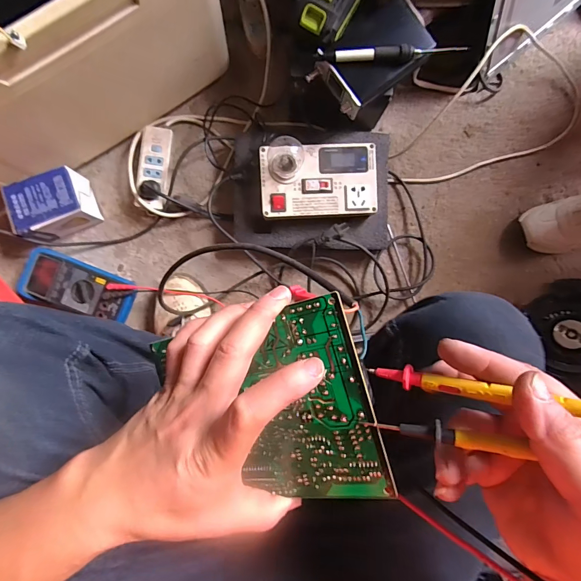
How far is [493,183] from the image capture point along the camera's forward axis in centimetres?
72.6

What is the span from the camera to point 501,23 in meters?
0.619

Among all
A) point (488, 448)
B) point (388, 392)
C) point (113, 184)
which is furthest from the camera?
point (113, 184)

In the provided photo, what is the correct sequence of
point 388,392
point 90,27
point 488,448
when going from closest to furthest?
point 488,448, point 388,392, point 90,27

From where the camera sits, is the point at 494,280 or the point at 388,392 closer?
the point at 388,392

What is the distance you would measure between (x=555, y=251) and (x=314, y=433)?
69.3 cm

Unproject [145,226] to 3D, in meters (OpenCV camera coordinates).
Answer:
(-0.280, -0.123, 0.699)

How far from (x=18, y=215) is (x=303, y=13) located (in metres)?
0.559

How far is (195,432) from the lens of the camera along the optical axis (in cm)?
20.5

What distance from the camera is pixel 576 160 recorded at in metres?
0.731

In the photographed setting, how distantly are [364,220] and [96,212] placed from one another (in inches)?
19.84

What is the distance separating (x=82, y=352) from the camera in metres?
0.292

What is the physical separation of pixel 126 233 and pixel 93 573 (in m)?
0.559

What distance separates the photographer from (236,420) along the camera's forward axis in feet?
0.605

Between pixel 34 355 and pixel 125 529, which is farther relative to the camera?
pixel 34 355

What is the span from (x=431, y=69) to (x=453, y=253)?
34.8cm

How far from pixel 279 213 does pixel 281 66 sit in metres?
0.286

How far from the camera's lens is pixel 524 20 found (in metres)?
0.656

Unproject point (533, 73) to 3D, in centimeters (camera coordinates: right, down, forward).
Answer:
(49.2, -43.9, 73.4)

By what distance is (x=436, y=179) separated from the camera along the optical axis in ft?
2.359

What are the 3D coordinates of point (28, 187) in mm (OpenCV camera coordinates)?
(-447, -176, 616)

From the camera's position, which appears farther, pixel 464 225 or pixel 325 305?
pixel 464 225

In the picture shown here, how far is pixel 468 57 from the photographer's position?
64.9 centimetres
